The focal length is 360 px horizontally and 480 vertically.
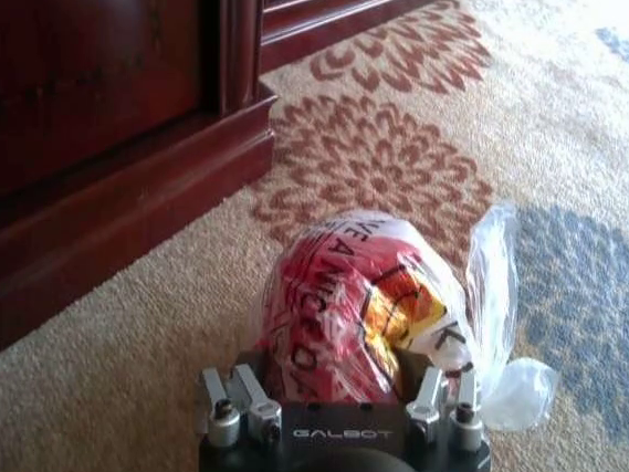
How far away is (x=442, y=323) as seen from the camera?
8.39 inches

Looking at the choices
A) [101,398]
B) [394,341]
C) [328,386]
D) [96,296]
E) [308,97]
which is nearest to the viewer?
[328,386]

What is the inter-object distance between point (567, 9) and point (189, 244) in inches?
45.47

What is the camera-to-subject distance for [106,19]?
0.251 metres

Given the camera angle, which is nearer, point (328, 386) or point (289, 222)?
point (328, 386)

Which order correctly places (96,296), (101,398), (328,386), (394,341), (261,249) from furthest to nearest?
(261,249) → (96,296) → (101,398) → (394,341) → (328,386)

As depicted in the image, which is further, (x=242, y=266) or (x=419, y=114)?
(x=419, y=114)

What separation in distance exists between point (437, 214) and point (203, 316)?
0.273 metres

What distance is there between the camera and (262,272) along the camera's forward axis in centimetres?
33.4

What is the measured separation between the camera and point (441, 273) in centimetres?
22.6

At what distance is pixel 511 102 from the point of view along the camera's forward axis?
618 millimetres

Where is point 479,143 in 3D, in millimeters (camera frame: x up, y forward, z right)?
(101, 525, 240)

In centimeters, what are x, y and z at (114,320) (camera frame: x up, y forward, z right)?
(-5.1, 28.6, -16.1)

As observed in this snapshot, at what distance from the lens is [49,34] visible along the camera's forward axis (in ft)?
0.753

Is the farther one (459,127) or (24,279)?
(459,127)

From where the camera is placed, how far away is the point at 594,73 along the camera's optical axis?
761 mm

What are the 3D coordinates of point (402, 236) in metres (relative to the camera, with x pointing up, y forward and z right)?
(0.000, 0.236, 0.058)

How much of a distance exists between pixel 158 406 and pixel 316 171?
255 millimetres

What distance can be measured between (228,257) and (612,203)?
52.2cm

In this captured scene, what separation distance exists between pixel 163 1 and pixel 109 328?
195mm

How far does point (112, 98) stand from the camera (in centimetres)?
27.4

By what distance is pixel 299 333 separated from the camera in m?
0.199

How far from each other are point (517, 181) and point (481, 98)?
0.167m
